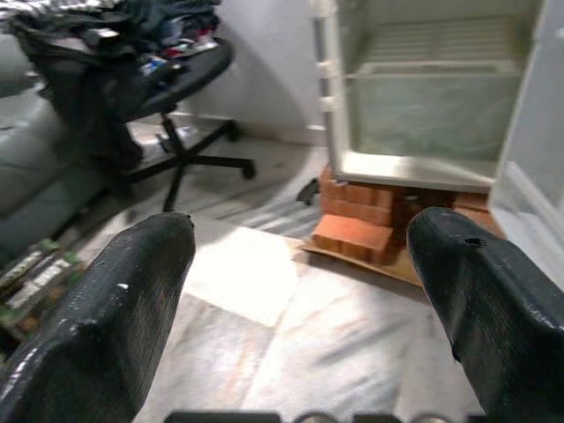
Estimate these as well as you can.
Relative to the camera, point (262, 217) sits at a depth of 1.227 metres.
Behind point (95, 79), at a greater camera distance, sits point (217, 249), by 0.228 metres.
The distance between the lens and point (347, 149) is 0.960 metres.
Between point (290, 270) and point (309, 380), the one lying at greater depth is point (290, 270).
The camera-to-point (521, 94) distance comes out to 0.561 metres.
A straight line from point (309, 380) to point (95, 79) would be 0.931 metres long.
